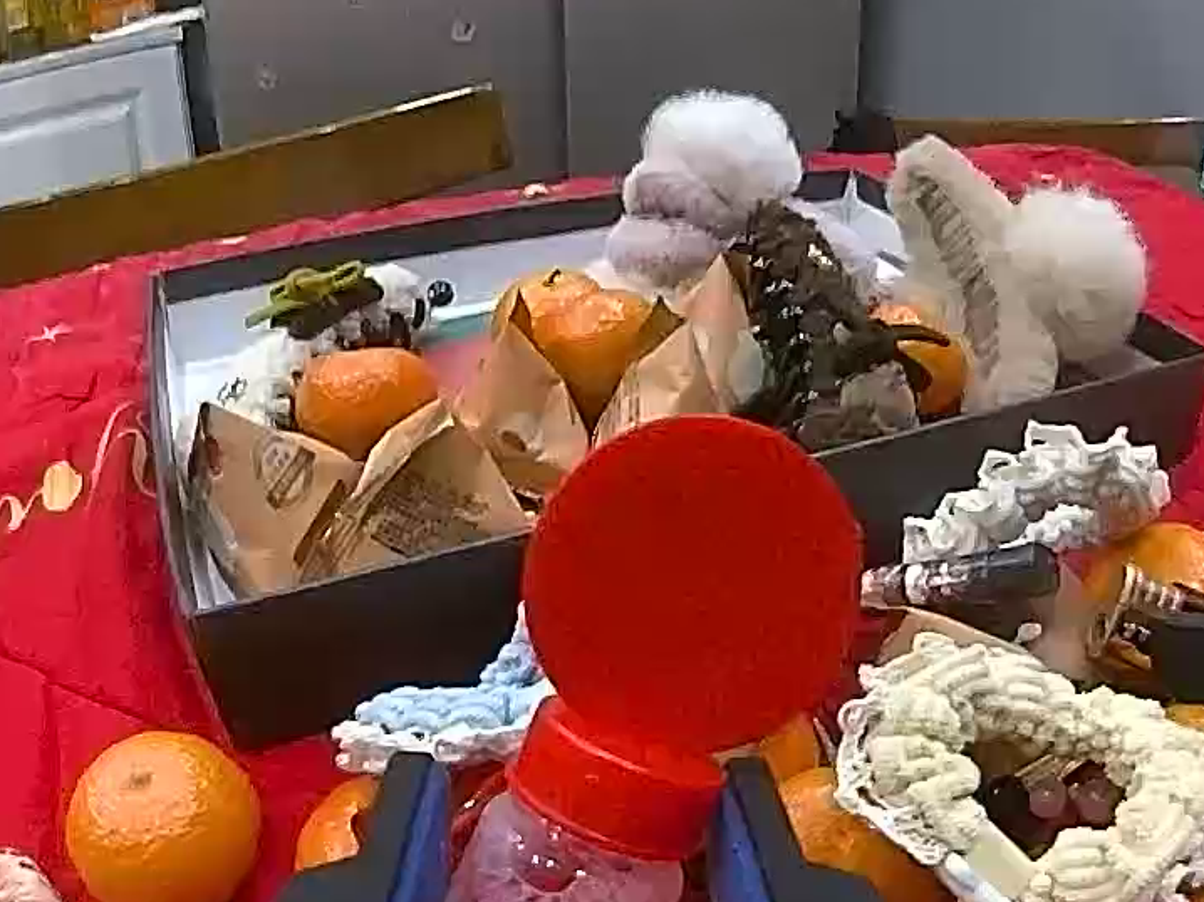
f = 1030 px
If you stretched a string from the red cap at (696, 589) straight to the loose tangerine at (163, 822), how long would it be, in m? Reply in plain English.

~0.117 m

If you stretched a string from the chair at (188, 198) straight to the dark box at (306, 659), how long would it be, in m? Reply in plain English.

~0.612 m

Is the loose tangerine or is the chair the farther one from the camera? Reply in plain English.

The chair lies farther out.

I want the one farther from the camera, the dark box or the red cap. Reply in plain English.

I think the dark box.

